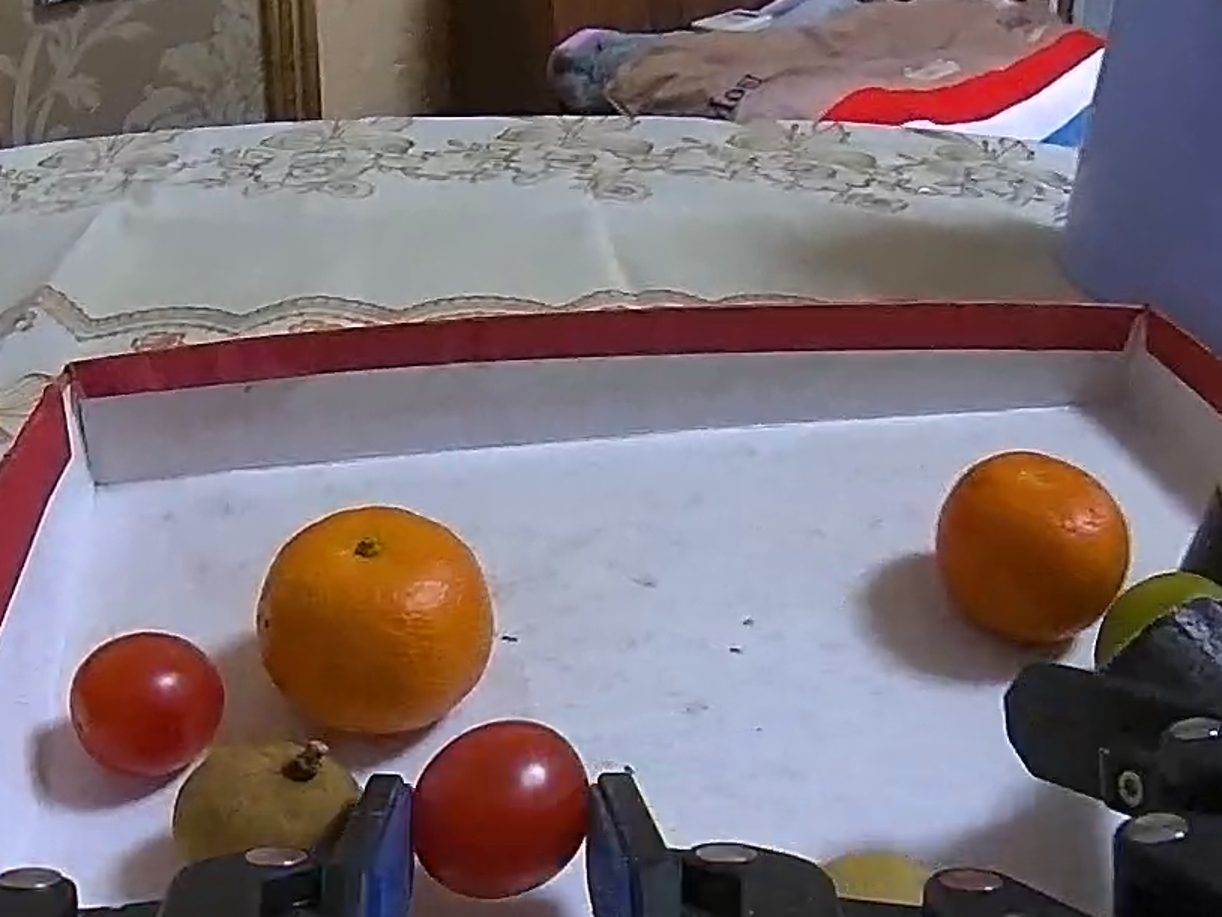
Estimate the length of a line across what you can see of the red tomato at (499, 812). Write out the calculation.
True span ≈ 2.3 cm
Edge pixels: (499, 722), (499, 898)
Span in pixels = 898 - 722 = 176 px
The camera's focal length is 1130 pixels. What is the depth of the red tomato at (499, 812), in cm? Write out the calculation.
Distance from the camera = focal length × true span / span in pixels = 1130 × 2.3 / 176 = 14.8 cm
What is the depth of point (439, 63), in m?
1.18
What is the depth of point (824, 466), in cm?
28.3
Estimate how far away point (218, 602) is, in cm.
23.7
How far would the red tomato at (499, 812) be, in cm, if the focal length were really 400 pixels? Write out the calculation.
Distance from the camera = focal length × true span / span in pixels = 400 × 2.3 / 176 = 5.2 cm
